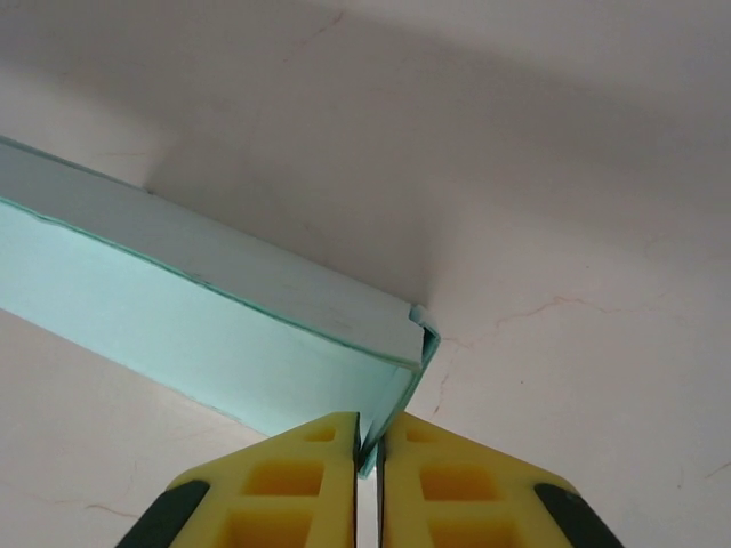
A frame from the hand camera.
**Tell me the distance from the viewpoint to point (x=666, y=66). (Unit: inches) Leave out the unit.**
7.4

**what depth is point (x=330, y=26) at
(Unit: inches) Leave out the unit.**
8.1

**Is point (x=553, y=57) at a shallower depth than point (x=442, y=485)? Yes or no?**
No

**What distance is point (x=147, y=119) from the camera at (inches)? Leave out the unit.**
8.8

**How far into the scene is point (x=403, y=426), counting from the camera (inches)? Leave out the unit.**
3.3

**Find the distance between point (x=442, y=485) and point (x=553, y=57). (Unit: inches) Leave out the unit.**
7.5

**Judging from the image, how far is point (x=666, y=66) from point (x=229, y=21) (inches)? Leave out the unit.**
7.8

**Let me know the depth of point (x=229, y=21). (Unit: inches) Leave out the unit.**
8.4

